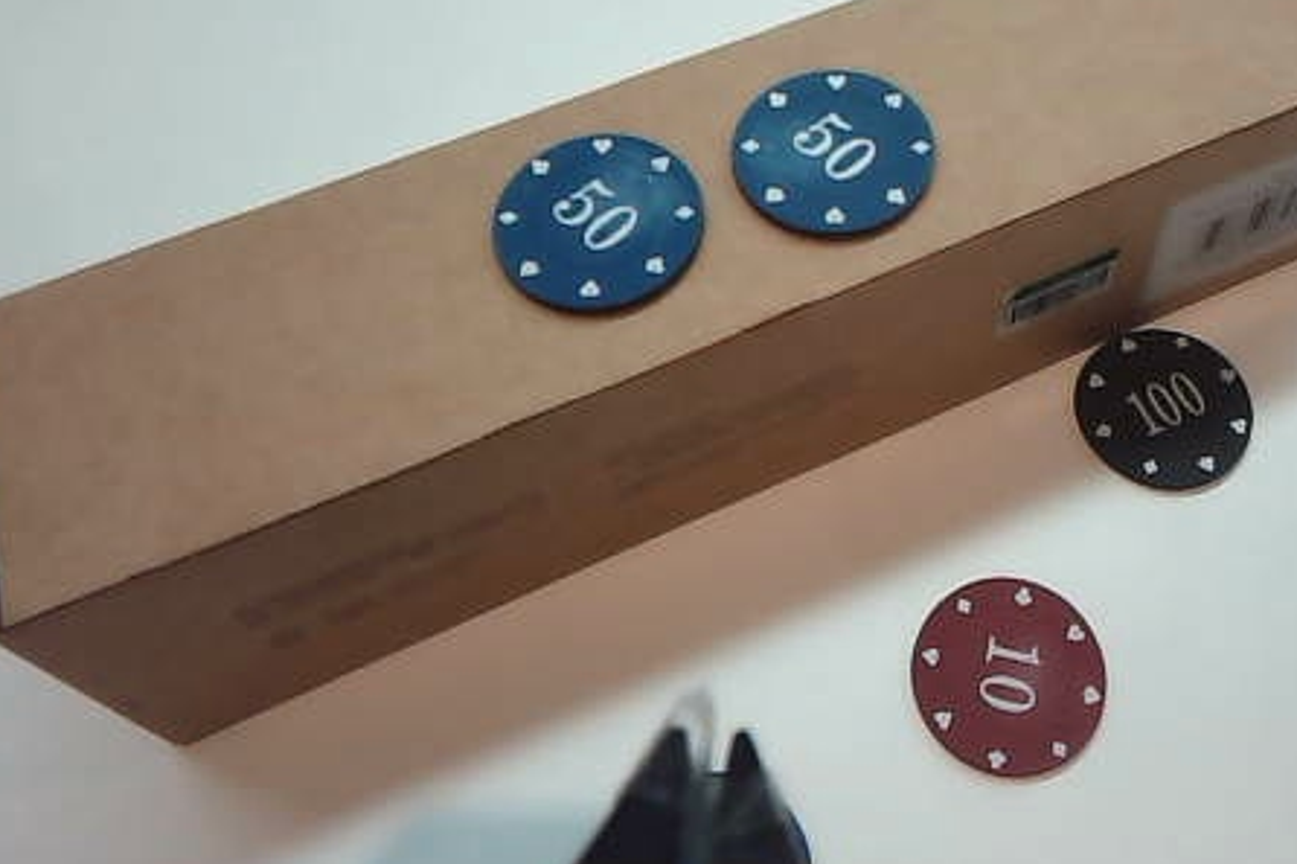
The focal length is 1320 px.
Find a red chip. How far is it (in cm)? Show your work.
Pixel: (1010, 676)
Endpoints: (1009, 577), (1009, 778)
Span in pixels = 778 − 577 = 201 px
Actual span ≈ 3.9 cm
Depth = focal length × actual span / span in pixels = 1320 × 3.9 / 201 = 25.6 cm
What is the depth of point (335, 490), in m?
0.22
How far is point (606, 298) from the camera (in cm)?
23.3
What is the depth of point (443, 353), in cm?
23.0
